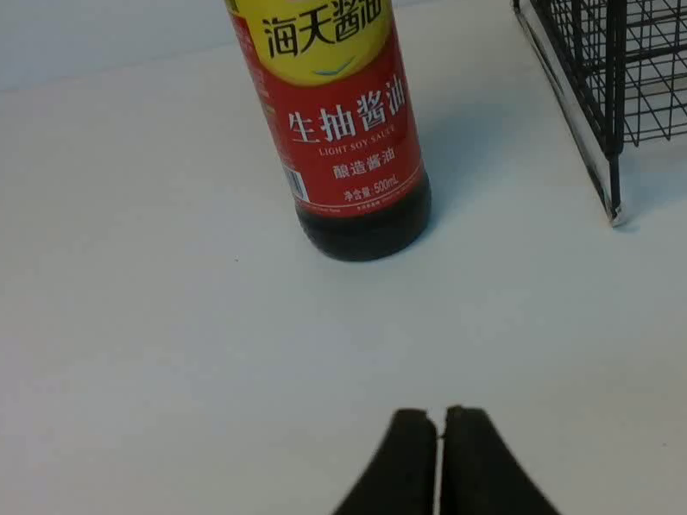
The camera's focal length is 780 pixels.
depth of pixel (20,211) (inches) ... 18
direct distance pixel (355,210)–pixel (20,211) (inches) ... 8
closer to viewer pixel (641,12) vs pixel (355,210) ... pixel (355,210)
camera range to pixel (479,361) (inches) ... 12
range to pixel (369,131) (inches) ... 12
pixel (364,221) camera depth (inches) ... 13
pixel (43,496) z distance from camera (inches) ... 12
